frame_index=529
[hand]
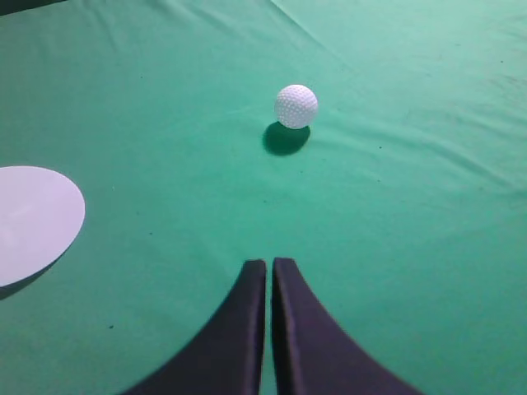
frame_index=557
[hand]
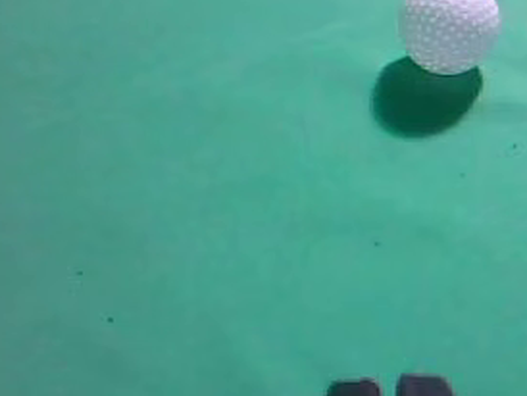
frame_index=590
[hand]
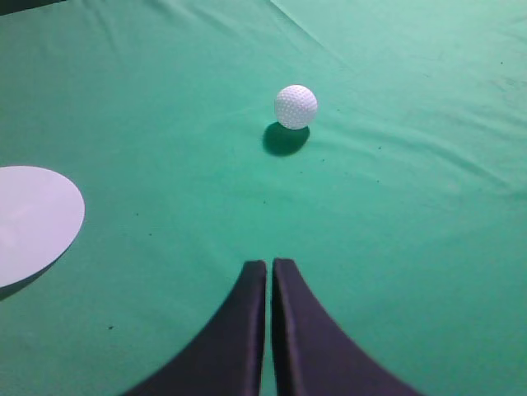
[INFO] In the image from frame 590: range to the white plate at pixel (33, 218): 31.5 cm.
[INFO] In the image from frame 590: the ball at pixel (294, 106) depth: 35.7 cm.
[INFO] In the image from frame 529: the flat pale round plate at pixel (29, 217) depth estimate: 31.5 cm.
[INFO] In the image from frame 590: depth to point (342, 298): 26.9 cm.
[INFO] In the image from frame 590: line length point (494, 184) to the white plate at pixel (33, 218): 36.6 cm.
